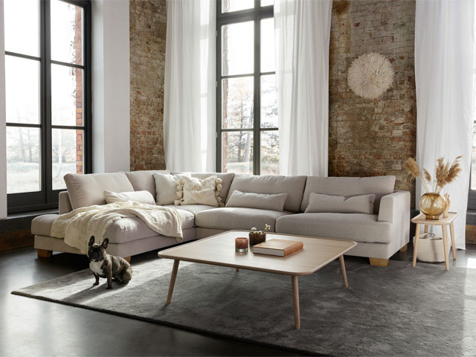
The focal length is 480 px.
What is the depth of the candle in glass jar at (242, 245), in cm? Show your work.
Edges: (241, 237), (241, 252)
Real span ≈ 11.8 cm
Apparent span = 252 - 237 = 15 px
Distance from the camera = focal length * real span / apparent span = 480 * 11.8 / 15 = 377.6 cm
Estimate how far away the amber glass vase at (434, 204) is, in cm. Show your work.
Edges: (419, 205), (446, 205)
Real span ≈ 27.9 cm
Apparent span = 446 - 419 = 27 px
Distance from the camera = focal length * real span / apparent span = 480 * 27.9 / 27 = 496.0 cm
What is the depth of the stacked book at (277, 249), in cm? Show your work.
Edges: (254, 245), (300, 250)
Real span ≈ 35.3 cm
Apparent span = sqrt((300 - 254)^2 + (250 - 245)^2) = 46 px
Distance from the camera = focal length * real span / apparent span = 480 * 35.3 / 46 = 368.3 cm
